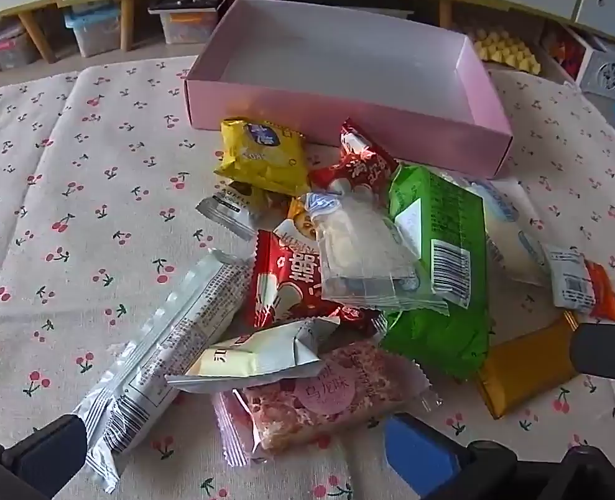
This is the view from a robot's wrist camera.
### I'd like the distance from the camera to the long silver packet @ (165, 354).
0.201m

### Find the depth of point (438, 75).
0.459m

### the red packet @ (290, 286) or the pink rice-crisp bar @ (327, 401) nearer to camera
the pink rice-crisp bar

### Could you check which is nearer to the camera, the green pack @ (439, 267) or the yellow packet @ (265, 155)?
the green pack

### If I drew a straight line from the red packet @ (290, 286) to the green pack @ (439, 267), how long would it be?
0.074m

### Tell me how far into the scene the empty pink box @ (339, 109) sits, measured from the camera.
0.327m

